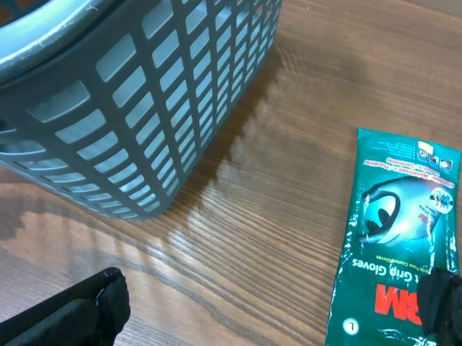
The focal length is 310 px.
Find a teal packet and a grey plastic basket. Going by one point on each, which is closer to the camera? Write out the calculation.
Teal packet: pixel (399, 240), depth: about 35.5 cm
Grey plastic basket: pixel (100, 105), depth: about 16.5 cm
Compare the depths: 16.5 < 35.5
Closer to the camera: grey plastic basket
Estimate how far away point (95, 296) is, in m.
0.080
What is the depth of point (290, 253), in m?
0.358
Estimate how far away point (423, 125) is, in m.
0.454
